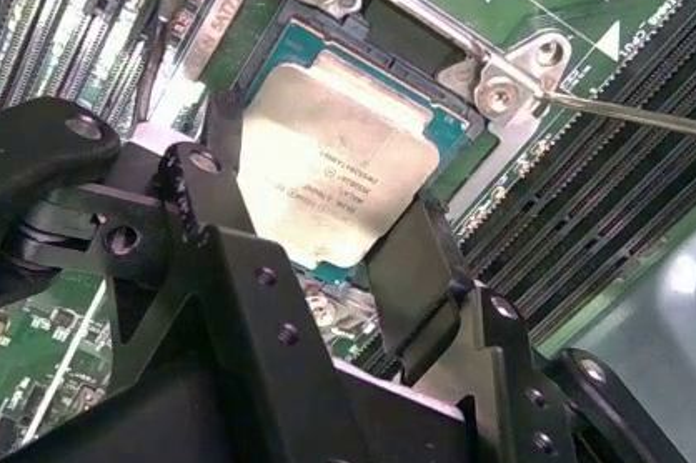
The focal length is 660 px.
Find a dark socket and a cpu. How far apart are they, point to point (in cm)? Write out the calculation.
Dark socket: pixel (412, 40), depth ≈ 13.9 cm
Cpu: pixel (338, 165), depth ≈ 14.6 cm
Difference across the image ≈ 3.0 cm
Depth difference = 14.6 − 13.9 = 0.7 cm
Straight-line distance = √(difference across the image² + depth difference²) = √(3.0² + 0.7²) = 3.1 cm
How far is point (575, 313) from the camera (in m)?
0.178
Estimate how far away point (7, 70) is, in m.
0.145
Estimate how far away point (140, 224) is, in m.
0.106
